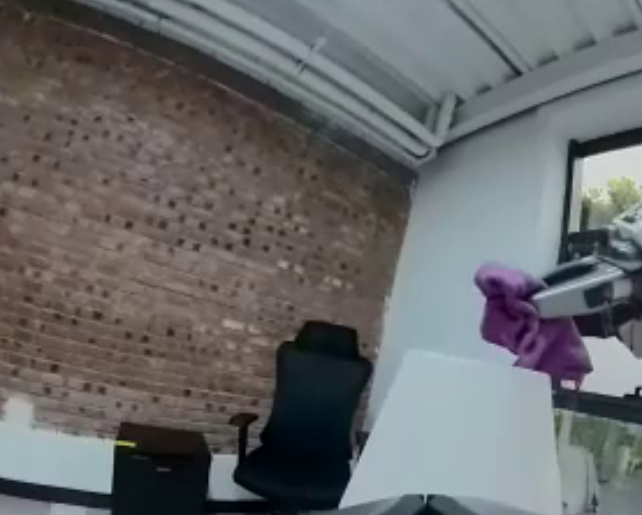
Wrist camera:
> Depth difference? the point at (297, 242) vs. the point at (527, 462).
Approximately 200 cm.
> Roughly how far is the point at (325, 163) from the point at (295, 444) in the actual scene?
Approximately 171 cm.
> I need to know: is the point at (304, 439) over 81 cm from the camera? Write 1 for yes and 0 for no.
1
